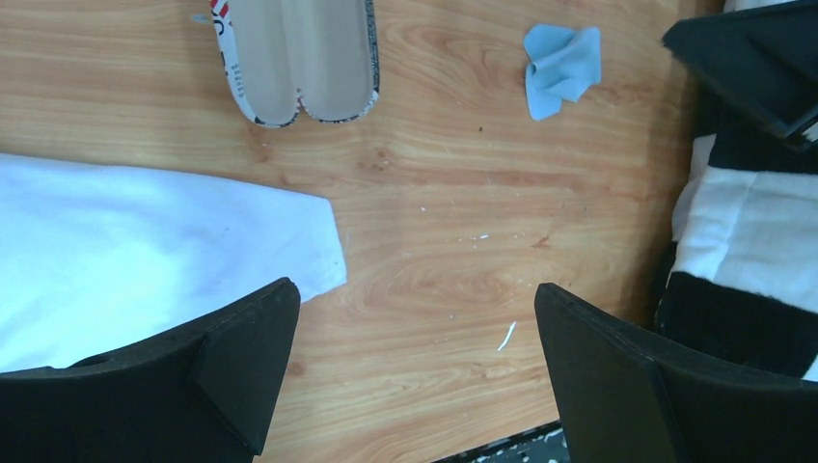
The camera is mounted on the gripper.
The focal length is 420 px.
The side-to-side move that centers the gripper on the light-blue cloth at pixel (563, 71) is 14 centimetres to the right.
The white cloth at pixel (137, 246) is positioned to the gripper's left.
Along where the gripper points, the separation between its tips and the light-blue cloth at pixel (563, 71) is 29 centimetres.
